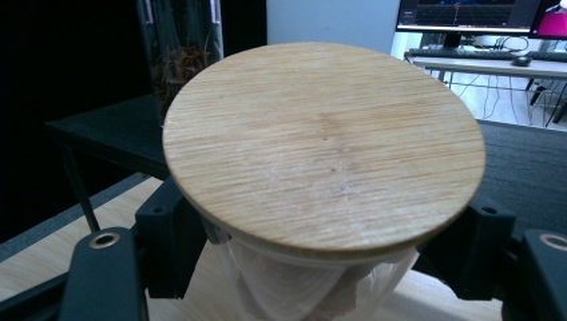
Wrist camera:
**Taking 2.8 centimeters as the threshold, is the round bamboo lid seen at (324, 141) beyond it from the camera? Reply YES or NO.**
YES.

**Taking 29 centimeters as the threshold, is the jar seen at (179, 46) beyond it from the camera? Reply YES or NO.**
NO.

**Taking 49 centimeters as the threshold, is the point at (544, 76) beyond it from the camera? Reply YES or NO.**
YES.

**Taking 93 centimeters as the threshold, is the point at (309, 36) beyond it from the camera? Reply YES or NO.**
YES.

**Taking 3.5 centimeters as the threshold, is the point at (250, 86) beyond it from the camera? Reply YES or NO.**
YES.

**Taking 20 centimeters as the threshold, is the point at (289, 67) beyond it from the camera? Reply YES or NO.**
NO.

